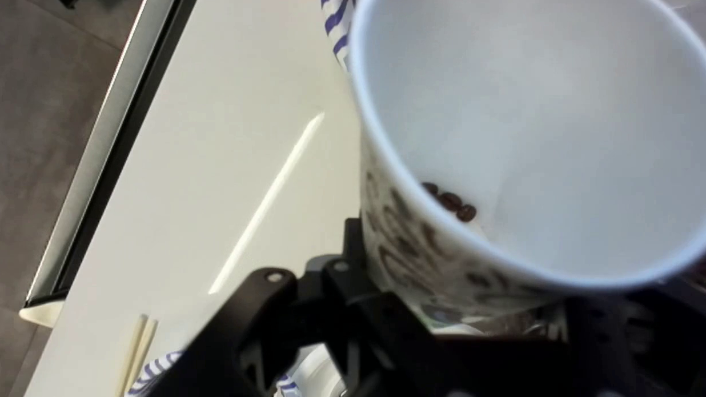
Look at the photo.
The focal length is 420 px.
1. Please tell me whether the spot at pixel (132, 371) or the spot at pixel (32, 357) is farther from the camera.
That would be the spot at pixel (32, 357).
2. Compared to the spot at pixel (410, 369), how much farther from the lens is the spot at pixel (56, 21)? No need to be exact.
92 centimeters farther.
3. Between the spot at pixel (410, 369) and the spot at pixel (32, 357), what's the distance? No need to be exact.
Estimated: 182 centimeters.
